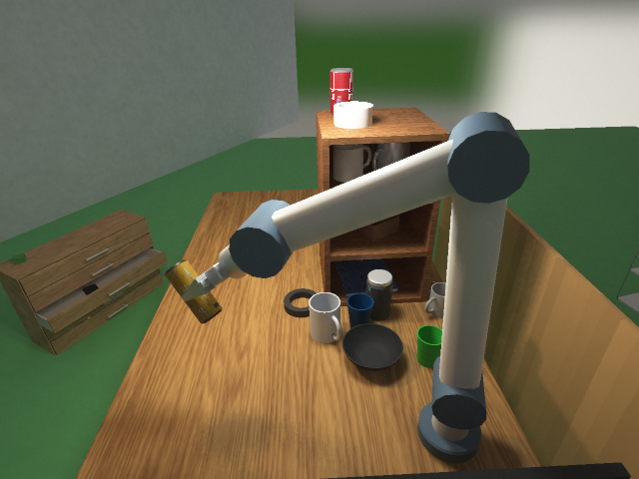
In this picture, how far from the camera is the cup at (x=359, y=303)?
[a] 31.5 cm
[b] 110.3 cm
[c] 58.9 cm
[d] 16.8 cm
Answer: [b] 110.3 cm
Determine whether the can at (x=340, y=86) or point (x=171, y=289) is closer to the camera.
[a] the can at (x=340, y=86)
[b] point (x=171, y=289)
Answer: [a] the can at (x=340, y=86)
In this picture, how far from the camera is point (x=443, y=432)?
[a] 77.4 cm
[b] 39.0 cm
[c] 153.6 cm
[d] 19.6 cm
Answer: [a] 77.4 cm
What's the z-distance of the bowl at (x=372, y=346) from the camera?
[a] 103.8 cm
[b] 208.4 cm
[c] 25.8 cm
[d] 51.7 cm
Answer: [a] 103.8 cm
Estimate how far from the lens point (x=338, y=468) is.
[a] 8.2 cm
[b] 36.4 cm
[c] 17.2 cm
[d] 76.8 cm
Answer: [d] 76.8 cm
